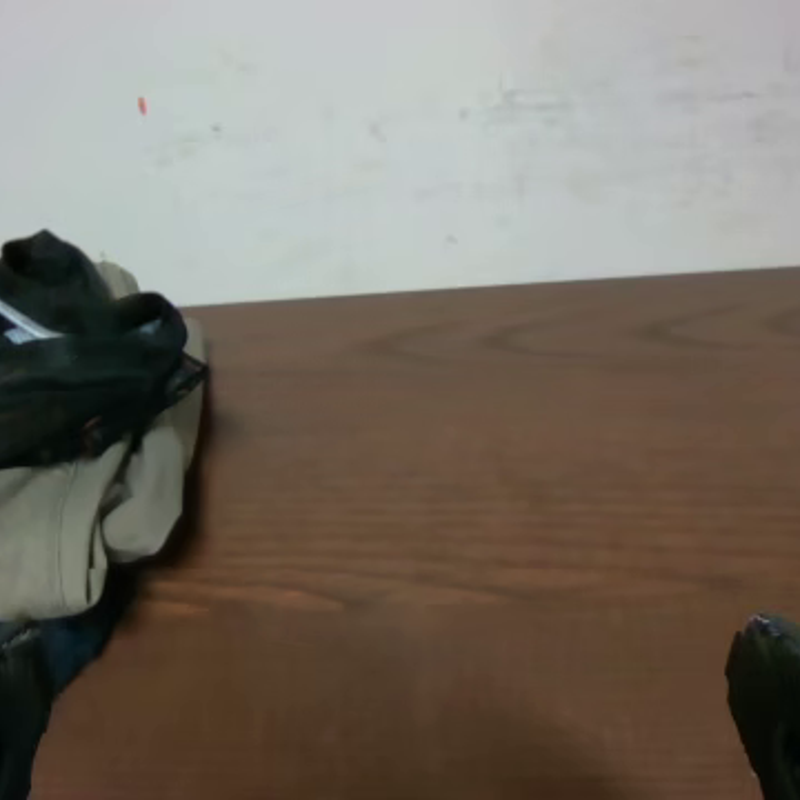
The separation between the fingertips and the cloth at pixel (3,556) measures 23.7 centimeters.
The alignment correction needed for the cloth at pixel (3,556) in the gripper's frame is 15.0 centimeters to the left and 10.4 centimeters down.
